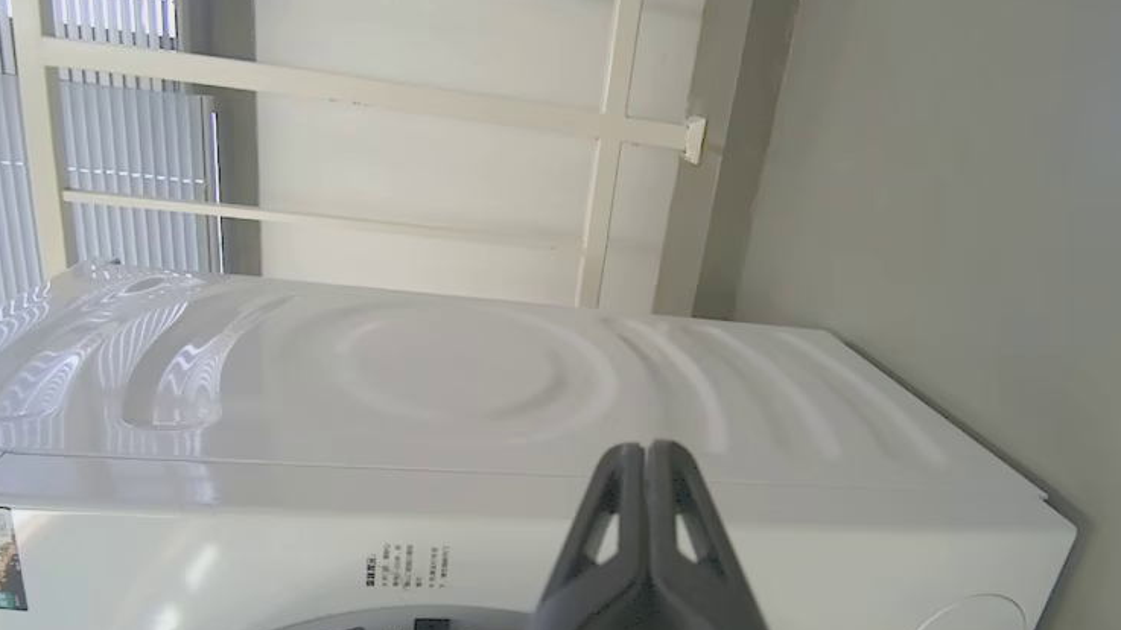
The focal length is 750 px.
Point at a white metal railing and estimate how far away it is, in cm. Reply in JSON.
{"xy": [46, 50], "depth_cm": 91.0}
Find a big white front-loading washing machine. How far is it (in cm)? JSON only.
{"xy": [160, 537], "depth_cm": 37.8}
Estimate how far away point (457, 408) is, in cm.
50.6
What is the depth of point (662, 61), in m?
1.184
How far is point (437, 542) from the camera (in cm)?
40.3
